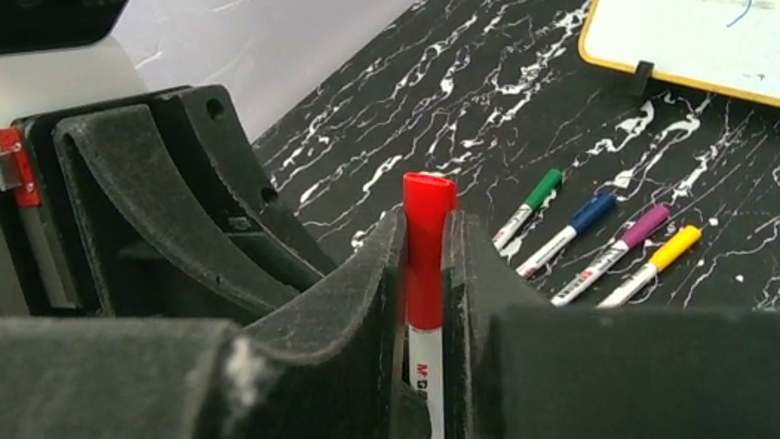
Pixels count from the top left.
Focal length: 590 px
Q1. lateral delta fingertips to the yellow pen at (690, 233)
Answer in centimetres.
A1. Lining my fingers up with the yellow pen at (690, 233) takes a sideways move of 17.2 cm right.

Q2. How far is the red pen cap at (429, 196) from my fingertips in centimetres?
A2. The separation between the fingertips and the red pen cap at (429, 196) measures 0.9 cm.

Q3. What distance separates the yellow pen at (690, 233) from the camera in centimetres?
A3. From the lens, the yellow pen at (690, 233) is about 41.2 cm away.

